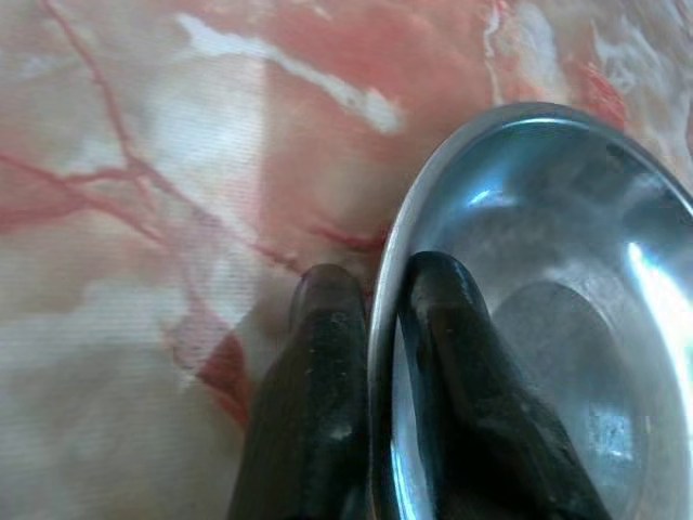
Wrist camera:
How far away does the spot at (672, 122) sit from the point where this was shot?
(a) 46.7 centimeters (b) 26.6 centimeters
b
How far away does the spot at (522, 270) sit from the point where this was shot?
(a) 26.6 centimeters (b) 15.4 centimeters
b
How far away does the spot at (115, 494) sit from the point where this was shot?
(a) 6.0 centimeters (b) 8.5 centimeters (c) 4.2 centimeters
b
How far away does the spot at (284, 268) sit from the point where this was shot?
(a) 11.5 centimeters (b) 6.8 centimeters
a
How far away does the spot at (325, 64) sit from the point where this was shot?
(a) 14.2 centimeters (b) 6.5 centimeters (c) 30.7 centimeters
a
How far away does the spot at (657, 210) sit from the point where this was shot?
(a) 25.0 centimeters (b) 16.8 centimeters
b
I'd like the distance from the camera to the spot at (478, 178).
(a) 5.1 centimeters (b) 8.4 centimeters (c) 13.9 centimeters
c
